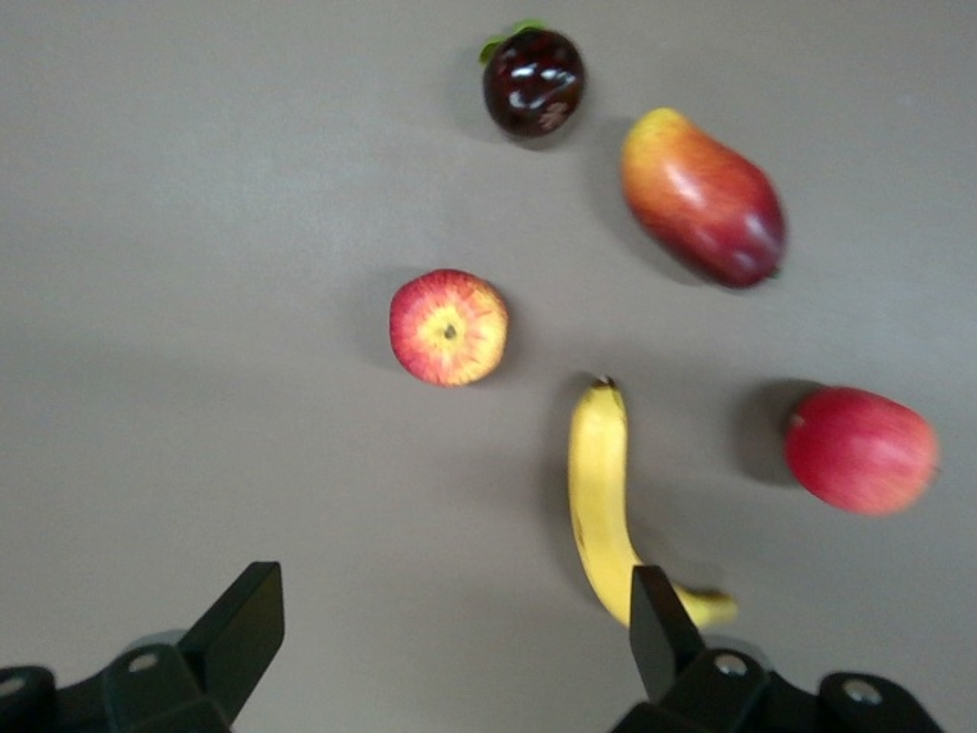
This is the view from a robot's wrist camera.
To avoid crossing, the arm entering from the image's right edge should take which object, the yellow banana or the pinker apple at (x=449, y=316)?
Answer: the yellow banana
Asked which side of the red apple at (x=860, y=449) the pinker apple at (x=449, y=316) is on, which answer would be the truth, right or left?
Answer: left
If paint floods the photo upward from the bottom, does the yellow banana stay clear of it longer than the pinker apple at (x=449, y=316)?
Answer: no
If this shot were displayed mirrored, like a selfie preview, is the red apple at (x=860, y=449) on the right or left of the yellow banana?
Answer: left
